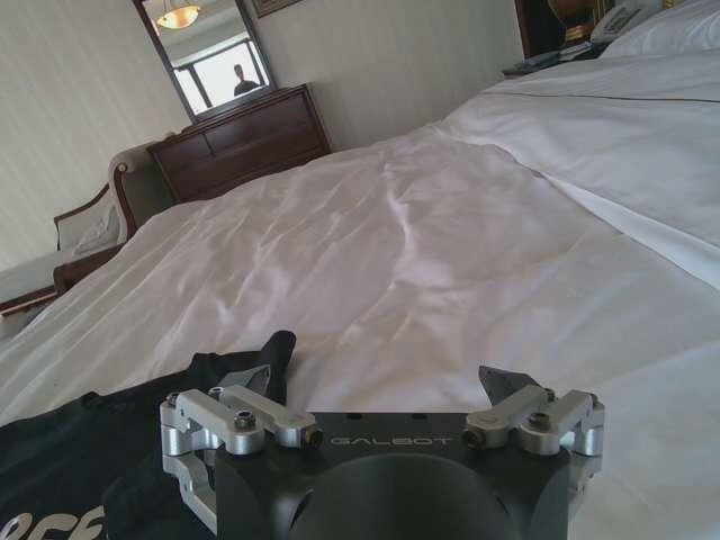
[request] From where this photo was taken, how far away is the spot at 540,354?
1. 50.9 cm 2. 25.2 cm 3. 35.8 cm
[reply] 3
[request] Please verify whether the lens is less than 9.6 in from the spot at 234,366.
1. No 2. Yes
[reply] 1
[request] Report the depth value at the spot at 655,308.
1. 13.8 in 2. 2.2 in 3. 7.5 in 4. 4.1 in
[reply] 1
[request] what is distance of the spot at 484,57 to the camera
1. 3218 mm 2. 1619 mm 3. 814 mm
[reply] 1
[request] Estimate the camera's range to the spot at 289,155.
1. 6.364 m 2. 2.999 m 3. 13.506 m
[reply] 2
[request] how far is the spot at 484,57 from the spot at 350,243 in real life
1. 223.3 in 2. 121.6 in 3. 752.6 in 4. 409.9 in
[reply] 2
